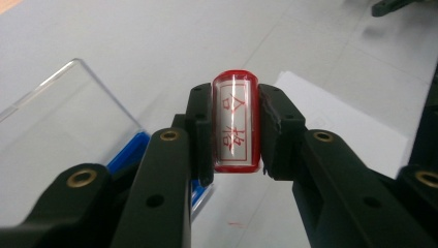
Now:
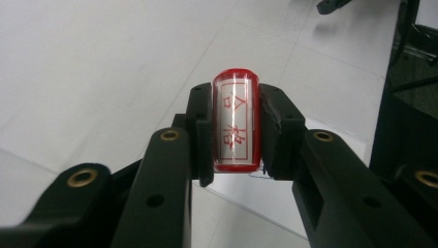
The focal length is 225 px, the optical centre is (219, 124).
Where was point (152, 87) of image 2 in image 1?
[214, 67]
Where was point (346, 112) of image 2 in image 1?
[390, 109]
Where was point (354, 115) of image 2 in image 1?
[398, 112]
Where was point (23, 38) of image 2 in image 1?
[102, 13]
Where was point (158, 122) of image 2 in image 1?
hidden
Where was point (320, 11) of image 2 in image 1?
[373, 13]
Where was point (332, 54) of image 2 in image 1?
[379, 56]
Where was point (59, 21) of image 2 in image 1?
[133, 1]
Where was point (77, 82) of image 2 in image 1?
[149, 55]
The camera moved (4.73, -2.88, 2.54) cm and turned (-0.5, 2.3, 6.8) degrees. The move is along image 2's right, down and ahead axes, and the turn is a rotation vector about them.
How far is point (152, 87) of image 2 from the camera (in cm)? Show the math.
In image 1: (214, 67)
Lens distortion: small
With the camera's turn undone = (214, 67) rotated by (0.5, -2.3, -6.8) degrees = (198, 66)
Disparity in x = 198 - 152 = 46 px
Pixels from centre = 198 - 219 = -21 px
Depth = (focal length × move right - pixels from centre × move ahead) / disparity = (225 × 4.73 - (-21) × 2.54) / 46 = (1064.25 - (-53.34)) / 46 = 1117.59 / 46 = 24.3 cm
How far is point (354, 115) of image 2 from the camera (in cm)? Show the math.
In image 1: (398, 112)
Lens distortion: small
With the camera's turn undone = (398, 112) rotated by (0.5, -2.3, -6.8) degrees = (381, 90)
Disparity in x = 381 - 354 = 27 px
Pixels from centre = 381 - 219 = 162 px
Depth = (focal length × move right - pixels from centre × move ahead) / disparity = (225 × 4.73 - 162 × 2.54) / 27 = (1064.25 - 411.48) / 27 = 652.77 / 27 = 24.2 cm
